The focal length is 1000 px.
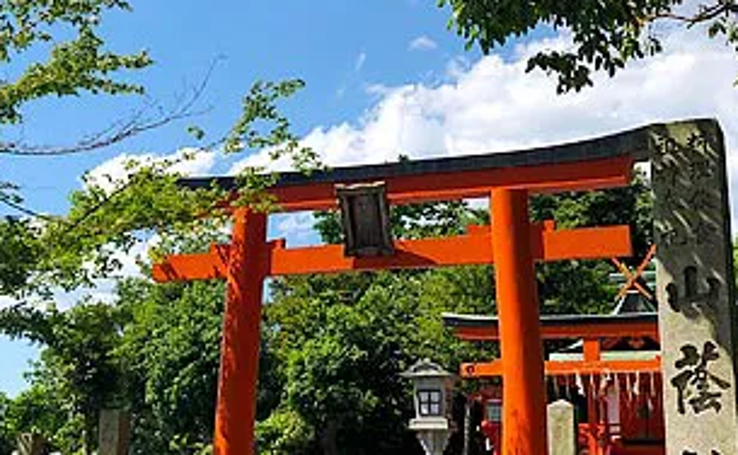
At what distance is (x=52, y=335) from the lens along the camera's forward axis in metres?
9.04

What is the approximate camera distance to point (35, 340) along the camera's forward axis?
30.0ft

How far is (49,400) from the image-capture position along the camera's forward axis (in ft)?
86.1

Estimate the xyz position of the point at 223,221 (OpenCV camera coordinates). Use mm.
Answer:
(-1465, -58, 9990)

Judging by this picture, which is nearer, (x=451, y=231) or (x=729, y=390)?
(x=729, y=390)

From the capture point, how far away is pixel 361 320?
24196 millimetres

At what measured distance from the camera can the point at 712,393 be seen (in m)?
5.80

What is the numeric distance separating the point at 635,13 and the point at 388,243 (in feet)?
12.3

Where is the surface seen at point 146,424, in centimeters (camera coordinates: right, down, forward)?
(-597, 529, 2632)

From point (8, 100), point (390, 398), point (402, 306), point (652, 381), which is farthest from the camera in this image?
point (402, 306)

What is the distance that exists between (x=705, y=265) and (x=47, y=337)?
586cm

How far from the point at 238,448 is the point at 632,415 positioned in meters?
12.7

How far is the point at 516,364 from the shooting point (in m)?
9.26

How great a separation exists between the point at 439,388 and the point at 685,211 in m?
8.65

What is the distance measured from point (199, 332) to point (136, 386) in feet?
9.33

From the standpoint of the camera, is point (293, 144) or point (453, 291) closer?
point (293, 144)

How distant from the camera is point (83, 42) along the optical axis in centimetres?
917

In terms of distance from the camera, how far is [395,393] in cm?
2391

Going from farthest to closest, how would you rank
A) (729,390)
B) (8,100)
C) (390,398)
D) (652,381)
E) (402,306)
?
(402,306)
(390,398)
(652,381)
(8,100)
(729,390)

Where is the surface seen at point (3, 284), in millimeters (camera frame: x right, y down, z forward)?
(-3218, 501, 8591)

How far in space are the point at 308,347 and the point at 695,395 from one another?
1822 cm

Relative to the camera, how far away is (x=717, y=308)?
19.3 ft

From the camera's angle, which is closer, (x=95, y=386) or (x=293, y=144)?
(x=293, y=144)
